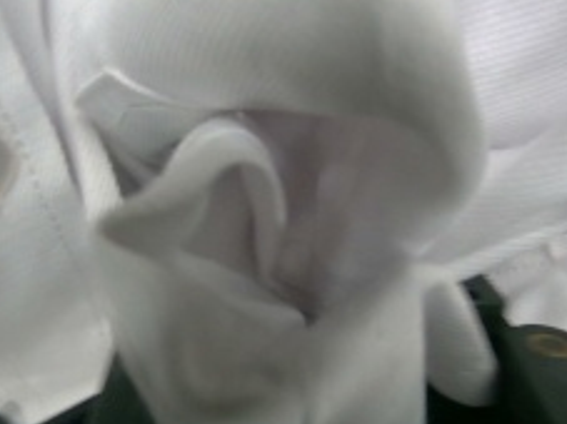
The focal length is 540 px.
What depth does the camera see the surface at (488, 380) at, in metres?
0.072 m.
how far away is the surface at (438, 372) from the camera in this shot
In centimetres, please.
7.4 cm.
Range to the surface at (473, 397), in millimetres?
73 mm.
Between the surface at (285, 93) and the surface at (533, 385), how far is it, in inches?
2.2 in.
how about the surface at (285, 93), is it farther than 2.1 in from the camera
Yep.
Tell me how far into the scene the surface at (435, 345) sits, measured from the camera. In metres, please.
0.075 m.
